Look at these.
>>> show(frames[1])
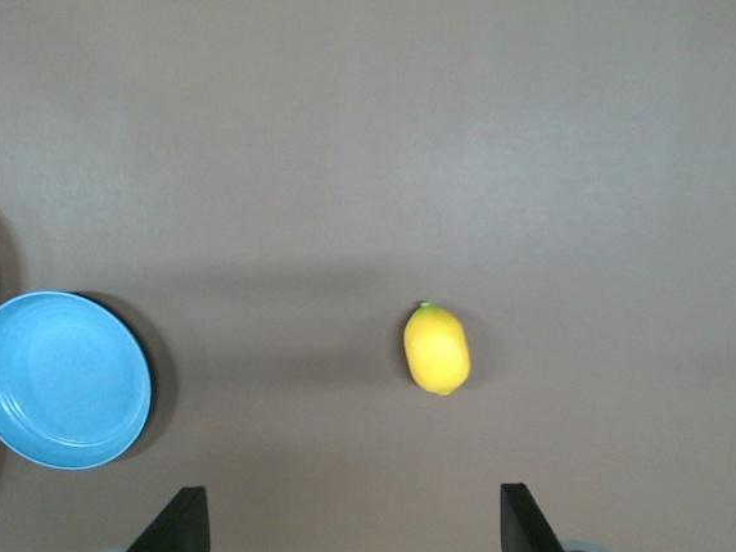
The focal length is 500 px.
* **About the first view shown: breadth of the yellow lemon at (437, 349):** 61 mm
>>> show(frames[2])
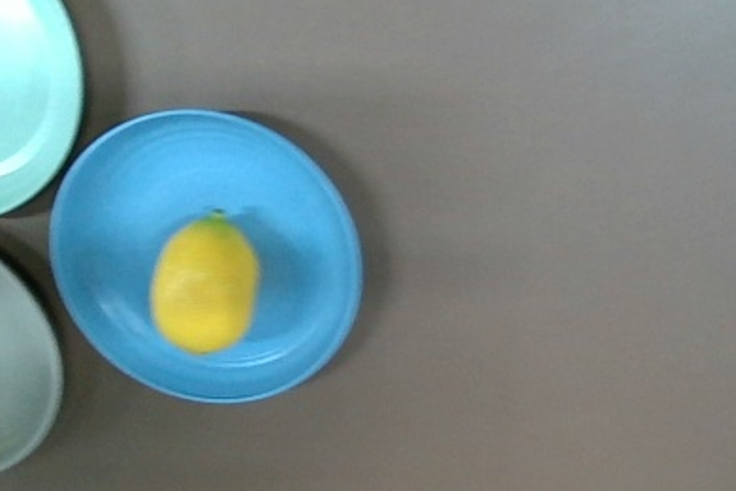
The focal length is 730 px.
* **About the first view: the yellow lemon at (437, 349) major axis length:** 93 mm
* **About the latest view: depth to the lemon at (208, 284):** 431 mm
